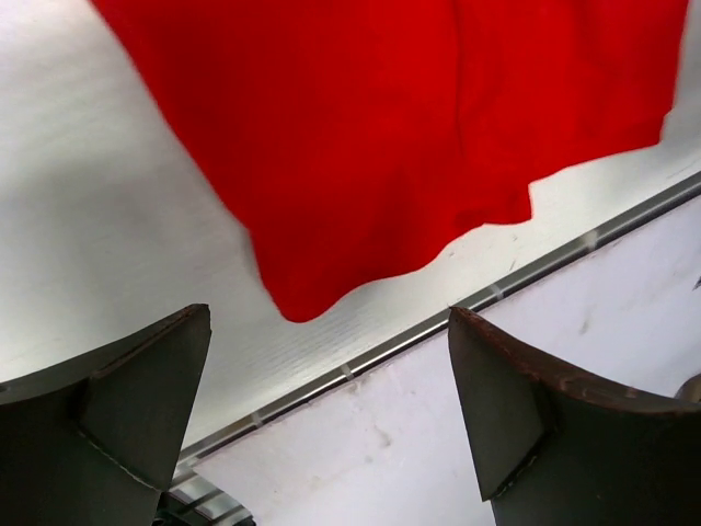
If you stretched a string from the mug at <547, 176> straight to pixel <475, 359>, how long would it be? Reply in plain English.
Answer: I can't answer that: there isn't a mug in the photo.
Find a thin silver rail. Give the pixel, then the depth in metres.
Answer: <357, 367>, 0.230 m
Guess how far pixel <664, 49> is from the lens. Reply in plain English.
Answer: The range from the camera to pixel <664, 49> is 0.180 m.
